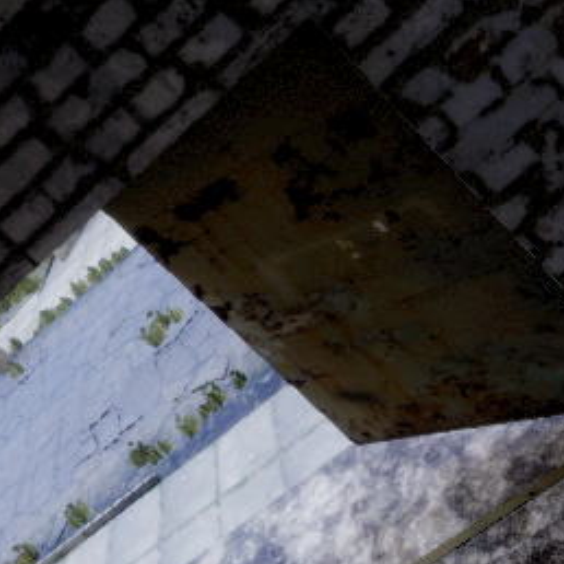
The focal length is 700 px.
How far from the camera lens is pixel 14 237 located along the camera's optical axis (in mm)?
4311

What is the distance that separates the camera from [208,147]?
519 centimetres

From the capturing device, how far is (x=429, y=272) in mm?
5550

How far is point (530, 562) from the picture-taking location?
19.2ft

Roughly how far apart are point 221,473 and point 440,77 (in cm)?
675

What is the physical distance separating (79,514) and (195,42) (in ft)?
29.5

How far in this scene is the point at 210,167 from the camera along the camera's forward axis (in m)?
5.34

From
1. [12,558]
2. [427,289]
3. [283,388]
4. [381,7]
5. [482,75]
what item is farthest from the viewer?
[12,558]

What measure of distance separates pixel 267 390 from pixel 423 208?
5496 millimetres

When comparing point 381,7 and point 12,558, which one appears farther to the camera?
point 12,558

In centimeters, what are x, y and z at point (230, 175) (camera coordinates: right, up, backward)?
(-41, 83, -535)

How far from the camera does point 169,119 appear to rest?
406 centimetres

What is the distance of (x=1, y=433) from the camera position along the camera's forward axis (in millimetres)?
16140

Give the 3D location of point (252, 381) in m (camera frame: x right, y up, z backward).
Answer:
(-0.50, -1.29, -10.50)

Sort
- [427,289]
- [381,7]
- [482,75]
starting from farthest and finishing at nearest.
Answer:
[427,289], [482,75], [381,7]

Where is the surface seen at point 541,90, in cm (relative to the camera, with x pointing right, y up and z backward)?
(148, 115, -427)

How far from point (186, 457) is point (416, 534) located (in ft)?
14.6

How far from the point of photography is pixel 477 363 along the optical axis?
6186 millimetres

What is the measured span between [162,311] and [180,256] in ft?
27.0

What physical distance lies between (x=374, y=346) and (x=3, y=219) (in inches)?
134

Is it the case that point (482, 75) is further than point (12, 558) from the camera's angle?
No

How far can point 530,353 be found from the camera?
19.4 ft
